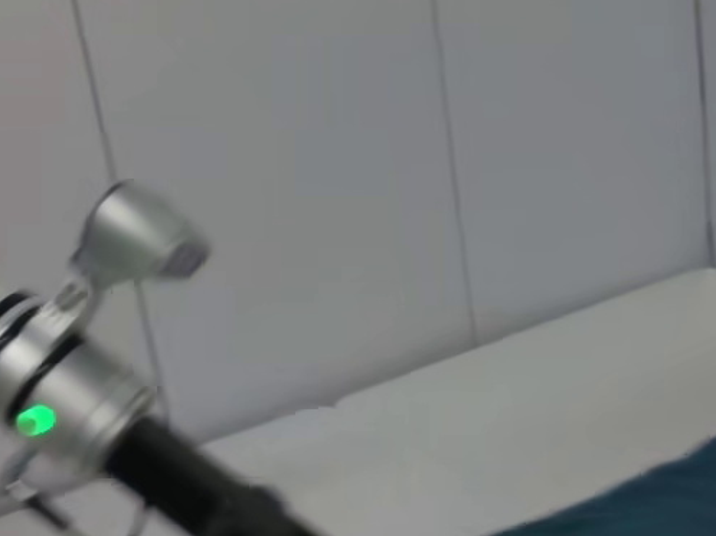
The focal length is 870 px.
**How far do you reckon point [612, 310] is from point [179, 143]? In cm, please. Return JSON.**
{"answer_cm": 58}

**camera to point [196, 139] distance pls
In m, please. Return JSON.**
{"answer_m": 0.81}

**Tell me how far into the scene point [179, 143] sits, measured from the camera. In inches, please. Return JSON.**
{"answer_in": 32}

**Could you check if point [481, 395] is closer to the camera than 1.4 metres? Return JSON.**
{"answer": true}

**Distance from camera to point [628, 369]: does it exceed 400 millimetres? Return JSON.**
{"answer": true}

